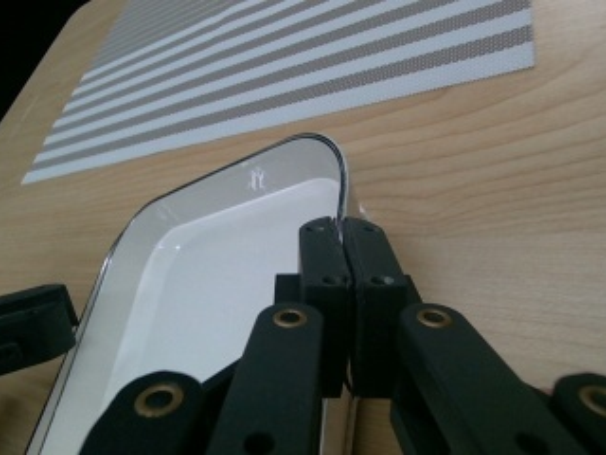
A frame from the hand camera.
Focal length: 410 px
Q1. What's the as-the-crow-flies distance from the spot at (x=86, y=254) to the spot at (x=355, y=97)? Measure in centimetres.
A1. About 21 centimetres

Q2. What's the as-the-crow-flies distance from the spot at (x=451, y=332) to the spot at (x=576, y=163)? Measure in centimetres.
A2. About 11 centimetres

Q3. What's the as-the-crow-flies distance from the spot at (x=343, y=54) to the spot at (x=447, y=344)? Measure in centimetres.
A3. About 21 centimetres

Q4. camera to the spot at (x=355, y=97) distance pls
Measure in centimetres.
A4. About 22 centimetres

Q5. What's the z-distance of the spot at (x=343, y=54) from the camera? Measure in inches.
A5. About 10 inches

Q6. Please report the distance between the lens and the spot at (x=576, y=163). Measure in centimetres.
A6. About 14 centimetres

